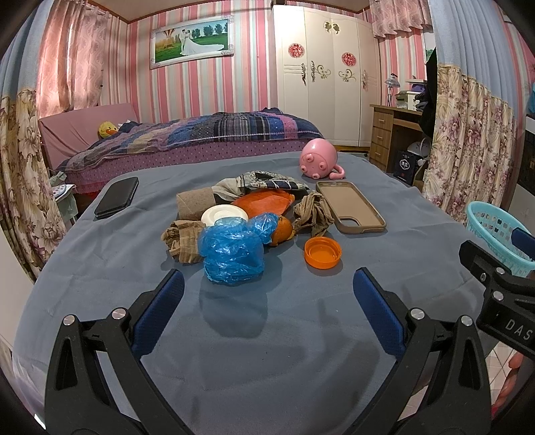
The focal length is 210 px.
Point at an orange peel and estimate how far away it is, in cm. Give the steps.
Position in the image: (283, 229)
Endpoints: (279, 244), (288, 219)
Span in the image = sqrt((288 - 279)**2 + (244 - 219)**2) = 27 px
Real span ~ 3.1 cm
Depth = focal length * real span / span in the image = 210 * 3.1 / 27 = 24.1 cm
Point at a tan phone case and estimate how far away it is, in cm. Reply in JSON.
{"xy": [349, 206], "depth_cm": 30.9}
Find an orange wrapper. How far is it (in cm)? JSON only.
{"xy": [264, 202], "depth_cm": 28.6}
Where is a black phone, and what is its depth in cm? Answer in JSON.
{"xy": [117, 196], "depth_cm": 34.4}
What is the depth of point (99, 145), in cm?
145.2
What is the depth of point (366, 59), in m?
2.089
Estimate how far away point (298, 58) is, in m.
2.077
